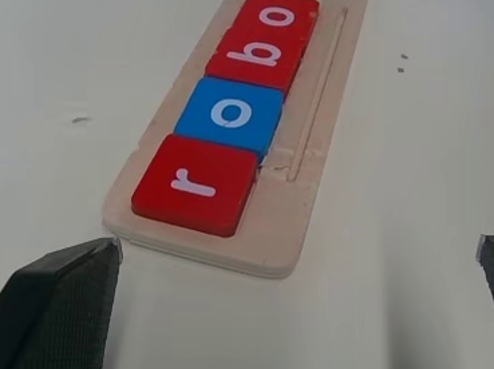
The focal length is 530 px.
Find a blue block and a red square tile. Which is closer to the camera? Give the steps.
Blue block: at (236, 114), depth: about 18.1 cm
Red square tile: at (194, 185), depth: about 15.9 cm
Depths: 15.9 < 18.1
Closer to the camera: red square tile
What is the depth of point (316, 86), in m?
0.20
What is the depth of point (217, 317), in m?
0.15
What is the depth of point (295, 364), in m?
0.14
